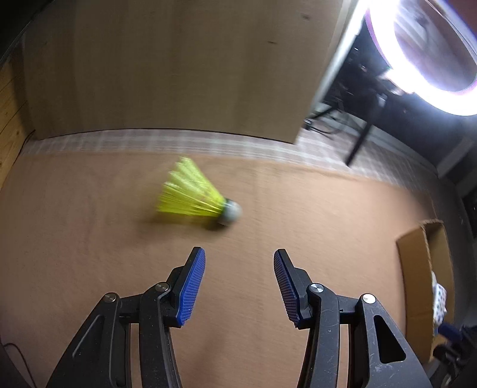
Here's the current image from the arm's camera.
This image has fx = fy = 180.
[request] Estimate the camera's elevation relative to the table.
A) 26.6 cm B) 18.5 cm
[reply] B)
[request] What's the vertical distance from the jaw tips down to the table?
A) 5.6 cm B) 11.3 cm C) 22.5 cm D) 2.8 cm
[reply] A)
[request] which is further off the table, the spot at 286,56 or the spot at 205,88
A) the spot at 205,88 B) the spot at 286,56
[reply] B)
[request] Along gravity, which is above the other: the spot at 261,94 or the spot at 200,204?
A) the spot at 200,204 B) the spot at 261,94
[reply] B)
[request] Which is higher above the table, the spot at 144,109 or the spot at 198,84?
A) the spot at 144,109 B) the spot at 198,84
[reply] B)
